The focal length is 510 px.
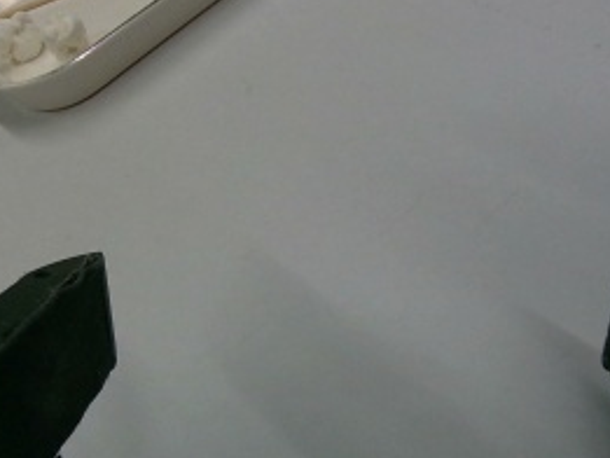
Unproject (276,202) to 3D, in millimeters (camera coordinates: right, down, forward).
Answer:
(-8, -8, 146)

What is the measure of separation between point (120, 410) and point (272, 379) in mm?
37

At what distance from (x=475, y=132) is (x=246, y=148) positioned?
0.228ft

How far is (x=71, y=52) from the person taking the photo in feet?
0.642

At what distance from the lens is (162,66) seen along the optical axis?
0.198 meters

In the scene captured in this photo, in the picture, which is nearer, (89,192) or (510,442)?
(510,442)

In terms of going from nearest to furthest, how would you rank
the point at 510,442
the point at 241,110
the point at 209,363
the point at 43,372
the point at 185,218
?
the point at 43,372
the point at 510,442
the point at 209,363
the point at 185,218
the point at 241,110

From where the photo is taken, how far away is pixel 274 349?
120 millimetres

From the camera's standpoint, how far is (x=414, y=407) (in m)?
0.105

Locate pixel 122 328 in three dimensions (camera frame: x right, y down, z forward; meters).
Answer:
(-0.047, 0.026, 0.132)

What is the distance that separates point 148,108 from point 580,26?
14.8 centimetres

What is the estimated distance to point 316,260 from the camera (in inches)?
5.18

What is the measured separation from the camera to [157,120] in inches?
7.07

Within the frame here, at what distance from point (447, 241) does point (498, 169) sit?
0.027 meters

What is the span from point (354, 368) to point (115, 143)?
0.384 feet

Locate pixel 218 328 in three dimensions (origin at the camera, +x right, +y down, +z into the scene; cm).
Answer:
(-2.1, 2.5, 12.6)

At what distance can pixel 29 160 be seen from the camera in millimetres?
182

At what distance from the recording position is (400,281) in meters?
0.123

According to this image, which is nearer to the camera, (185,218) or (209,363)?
(209,363)

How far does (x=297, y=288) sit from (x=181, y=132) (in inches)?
3.03

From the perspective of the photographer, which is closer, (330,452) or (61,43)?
(330,452)

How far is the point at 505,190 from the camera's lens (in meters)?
0.131

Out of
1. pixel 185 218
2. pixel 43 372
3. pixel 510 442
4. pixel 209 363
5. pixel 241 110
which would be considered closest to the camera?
pixel 43 372
